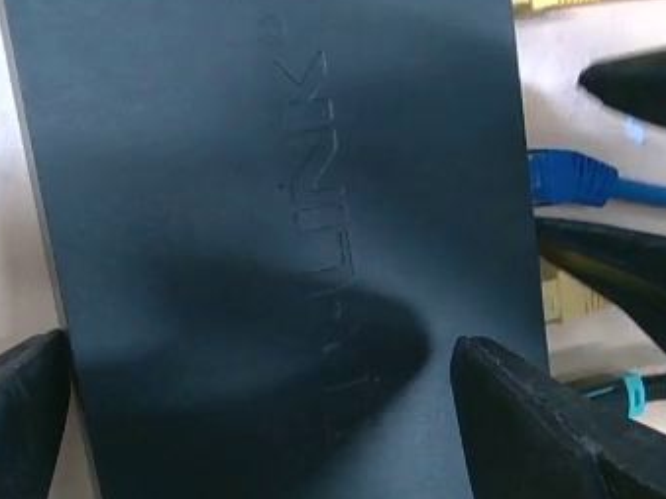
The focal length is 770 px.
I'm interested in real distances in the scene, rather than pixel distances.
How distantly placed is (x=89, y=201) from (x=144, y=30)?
3.0cm

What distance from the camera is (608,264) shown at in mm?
157

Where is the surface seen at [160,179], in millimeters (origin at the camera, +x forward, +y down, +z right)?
(130, -12, -29)

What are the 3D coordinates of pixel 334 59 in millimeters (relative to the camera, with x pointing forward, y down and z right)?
(142, -35, 0)

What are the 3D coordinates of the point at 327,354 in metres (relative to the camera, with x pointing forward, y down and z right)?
(0.145, 0.020, -0.001)

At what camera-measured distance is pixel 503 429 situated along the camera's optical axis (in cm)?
12.1

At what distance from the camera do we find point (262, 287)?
138 millimetres

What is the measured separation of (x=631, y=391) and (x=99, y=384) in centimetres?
13.9

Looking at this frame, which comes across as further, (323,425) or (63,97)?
(323,425)

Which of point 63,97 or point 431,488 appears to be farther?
point 431,488

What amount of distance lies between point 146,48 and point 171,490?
0.08m

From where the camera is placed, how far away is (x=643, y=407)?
0.682 ft

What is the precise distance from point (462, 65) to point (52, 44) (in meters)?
0.08

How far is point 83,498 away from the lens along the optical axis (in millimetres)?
153

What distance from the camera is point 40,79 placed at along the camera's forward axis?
4.77 inches

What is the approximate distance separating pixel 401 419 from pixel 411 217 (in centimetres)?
4.0

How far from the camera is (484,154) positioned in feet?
0.52

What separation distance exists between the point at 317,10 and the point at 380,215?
1.55 inches

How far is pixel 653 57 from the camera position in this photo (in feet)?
0.54

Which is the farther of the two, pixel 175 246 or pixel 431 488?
pixel 431 488

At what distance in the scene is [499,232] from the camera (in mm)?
160
